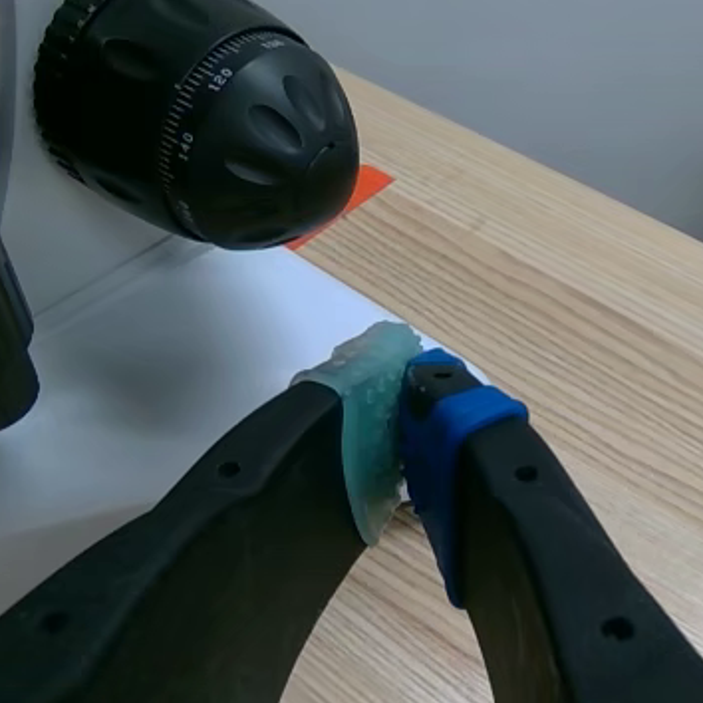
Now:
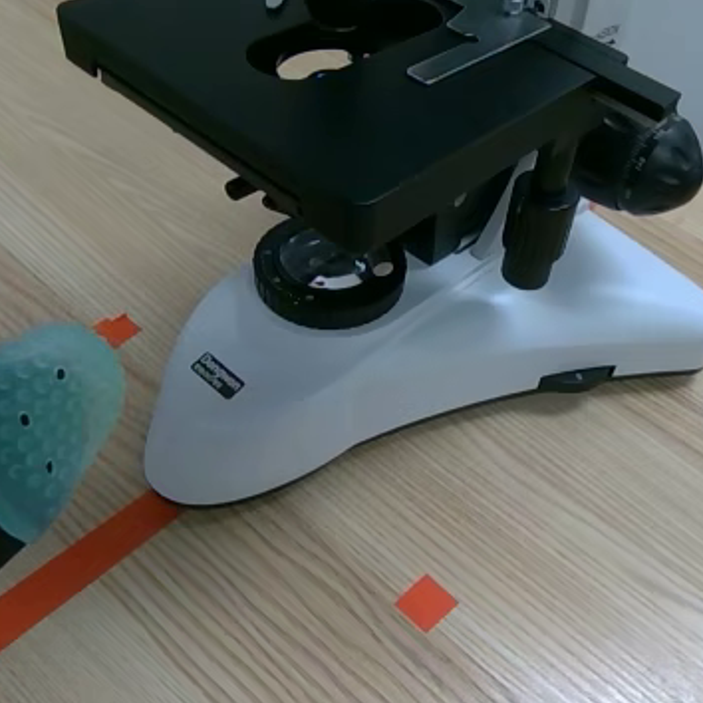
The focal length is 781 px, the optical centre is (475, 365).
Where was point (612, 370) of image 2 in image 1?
hidden
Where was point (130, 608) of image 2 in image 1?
out of view
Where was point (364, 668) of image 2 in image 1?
out of view
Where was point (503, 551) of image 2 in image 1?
out of view
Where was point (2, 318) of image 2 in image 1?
out of view
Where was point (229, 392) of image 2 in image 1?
out of view
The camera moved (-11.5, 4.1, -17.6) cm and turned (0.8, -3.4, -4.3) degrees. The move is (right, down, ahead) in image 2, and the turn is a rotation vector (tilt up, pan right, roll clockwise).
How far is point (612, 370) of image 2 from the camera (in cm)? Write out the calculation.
In image 1: hidden, so can't triangulate
Depth by eye ~ 41.0 cm
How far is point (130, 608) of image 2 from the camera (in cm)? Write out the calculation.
In image 1: out of view, so can't triangulate
Depth by eye ~ 30.8 cm
